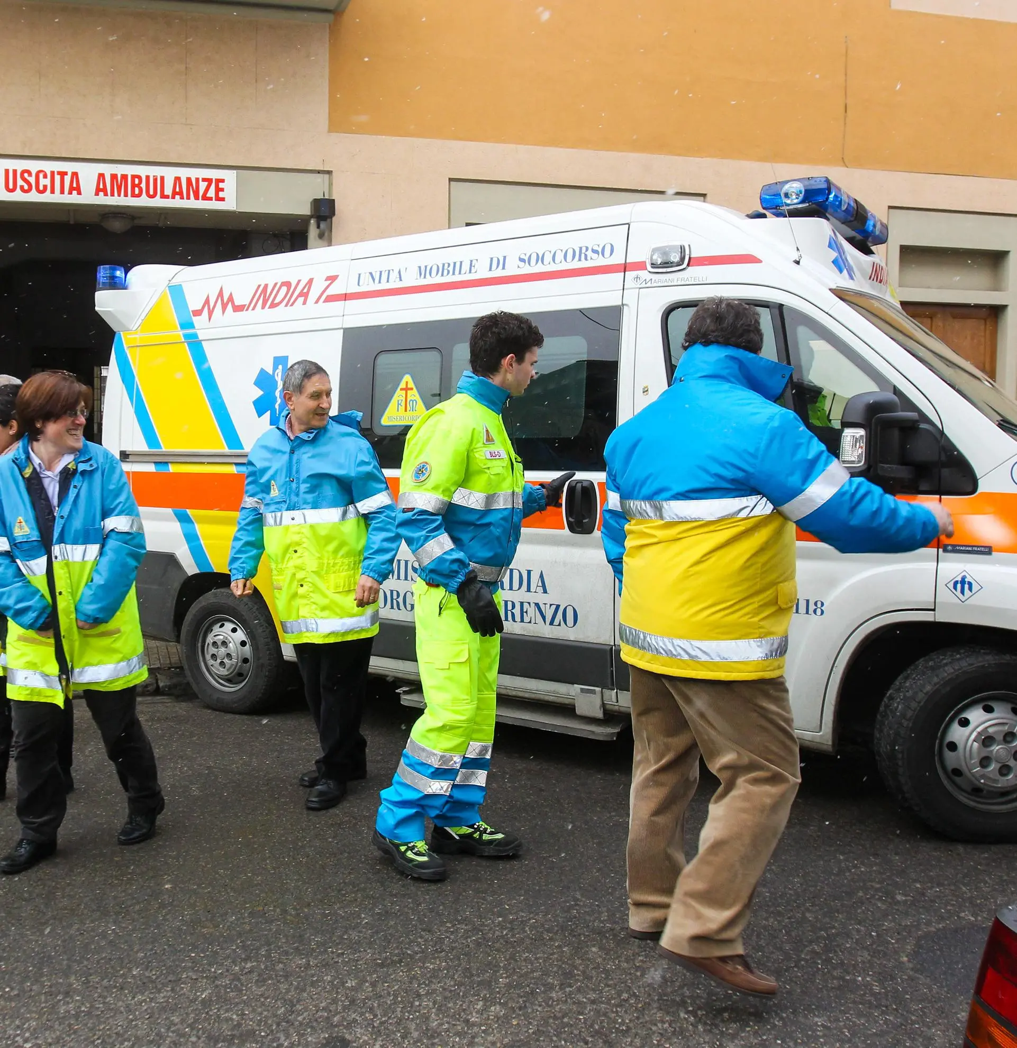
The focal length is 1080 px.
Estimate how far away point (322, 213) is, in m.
9.992
